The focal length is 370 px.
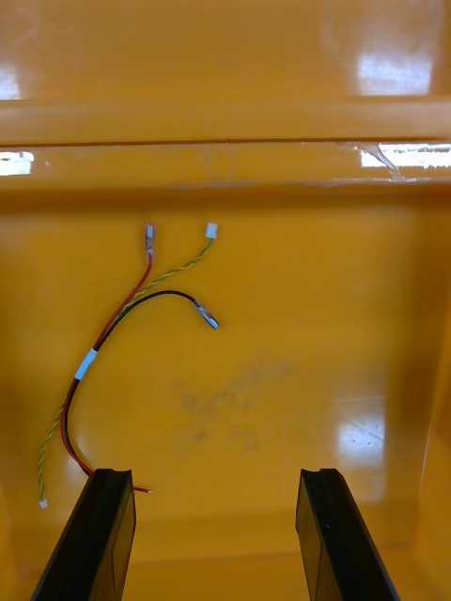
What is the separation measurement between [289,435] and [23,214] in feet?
0.711

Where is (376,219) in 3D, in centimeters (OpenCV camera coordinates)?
(9.4, -4.8, 21.8)

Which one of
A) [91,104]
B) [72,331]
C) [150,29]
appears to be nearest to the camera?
[91,104]

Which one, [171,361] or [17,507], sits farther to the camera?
[17,507]

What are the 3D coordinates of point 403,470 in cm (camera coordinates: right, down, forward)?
(13.6, 12.4, 26.9)

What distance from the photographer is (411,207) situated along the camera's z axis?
217mm

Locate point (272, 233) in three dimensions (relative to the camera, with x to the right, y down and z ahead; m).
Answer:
(0.032, -0.039, 0.216)

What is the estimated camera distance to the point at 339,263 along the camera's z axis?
22.3cm

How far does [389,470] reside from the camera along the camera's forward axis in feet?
0.880

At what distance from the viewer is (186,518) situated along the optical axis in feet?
0.879

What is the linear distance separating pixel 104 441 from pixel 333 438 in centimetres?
15.6

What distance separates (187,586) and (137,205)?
26.8 cm

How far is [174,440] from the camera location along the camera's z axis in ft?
0.818

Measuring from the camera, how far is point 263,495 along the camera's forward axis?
26.7cm

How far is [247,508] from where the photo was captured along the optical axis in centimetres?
26.9

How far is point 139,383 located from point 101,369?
2.6 centimetres

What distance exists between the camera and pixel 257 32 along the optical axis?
18.7 centimetres

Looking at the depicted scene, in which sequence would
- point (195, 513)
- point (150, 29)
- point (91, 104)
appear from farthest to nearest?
point (195, 513) → point (150, 29) → point (91, 104)

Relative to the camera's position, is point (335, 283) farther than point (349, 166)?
Yes

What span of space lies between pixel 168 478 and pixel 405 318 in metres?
0.192

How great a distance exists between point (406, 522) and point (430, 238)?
0.715 feet

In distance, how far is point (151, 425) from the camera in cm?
24.5
